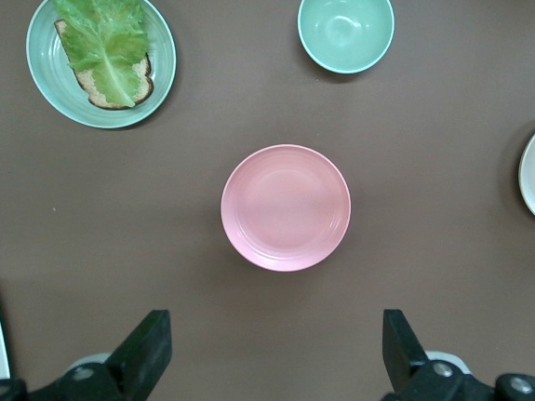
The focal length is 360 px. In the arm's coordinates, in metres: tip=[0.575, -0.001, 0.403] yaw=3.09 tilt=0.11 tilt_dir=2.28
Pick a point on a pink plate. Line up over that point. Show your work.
Pink plate: at (286, 206)
Going straight down, the gripper lands at: (275, 179)
Offset right in the picture ≈ 0.016 m
Offset up in the picture ≈ -0.043 m
Picture right, in the arm's axes = (cos(yaw), sin(yaw)) = (cos(3.09), sin(3.09)) = (-0.999, 0.052)
Picture up, in the arm's axes = (-sin(yaw), cos(yaw)) = (-0.052, -0.999)
Move = offset right · picture right + offset up · picture up = 0.016 · (-0.999, 0.052) + (-0.043) · (-0.052, -0.999) = (-0.014, 0.044) m
Target = tip + move = (0.575, -0.001) + (-0.014, 0.044) = (0.561, 0.043) m
Length of the move = √((-0.014)² + 0.044²) = 0.046 m
Lined up already (within 0.02 m)? 0.046 ≥ 0.02, so no
